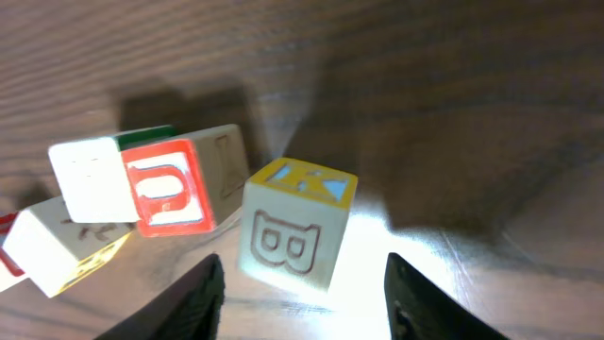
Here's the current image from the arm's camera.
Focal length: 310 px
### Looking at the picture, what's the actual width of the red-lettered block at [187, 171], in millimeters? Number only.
39

